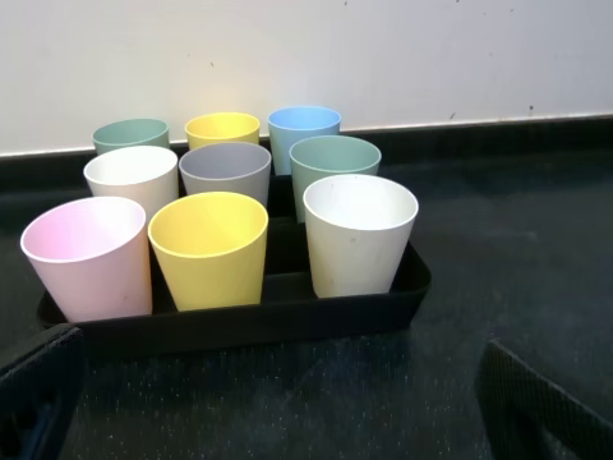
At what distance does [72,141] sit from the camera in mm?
455

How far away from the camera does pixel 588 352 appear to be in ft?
0.96

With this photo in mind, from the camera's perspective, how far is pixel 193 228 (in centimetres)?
28.3

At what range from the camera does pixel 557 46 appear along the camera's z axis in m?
0.50

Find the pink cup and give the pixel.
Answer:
(87, 256)

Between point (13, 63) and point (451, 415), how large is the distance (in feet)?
1.67

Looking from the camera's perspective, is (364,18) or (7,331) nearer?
(7,331)

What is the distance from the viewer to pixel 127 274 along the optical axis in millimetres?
240

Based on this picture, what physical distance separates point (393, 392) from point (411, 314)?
0.06 m

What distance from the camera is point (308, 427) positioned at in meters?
0.24

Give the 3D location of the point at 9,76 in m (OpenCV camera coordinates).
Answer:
(-0.319, -0.166, 0.409)

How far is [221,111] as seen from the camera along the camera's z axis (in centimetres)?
45.9

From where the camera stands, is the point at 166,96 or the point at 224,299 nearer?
the point at 224,299

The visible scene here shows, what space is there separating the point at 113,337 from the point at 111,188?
11.5 centimetres

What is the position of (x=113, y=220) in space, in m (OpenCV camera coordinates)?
(-0.135, -0.007, 0.275)

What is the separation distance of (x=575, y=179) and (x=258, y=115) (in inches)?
15.08

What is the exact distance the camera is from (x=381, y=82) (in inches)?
18.61

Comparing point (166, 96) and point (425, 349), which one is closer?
point (425, 349)
